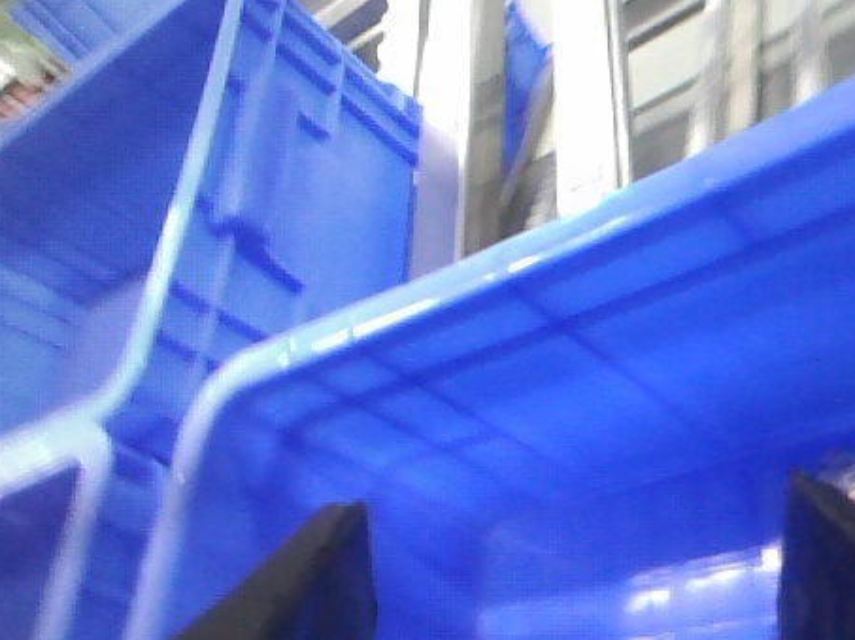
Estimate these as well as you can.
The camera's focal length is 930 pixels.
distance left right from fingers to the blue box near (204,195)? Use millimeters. Left: 173 mm
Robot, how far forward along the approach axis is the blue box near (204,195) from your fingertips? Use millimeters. Around 334 mm
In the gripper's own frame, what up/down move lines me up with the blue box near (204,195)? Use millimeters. Down: 35 mm
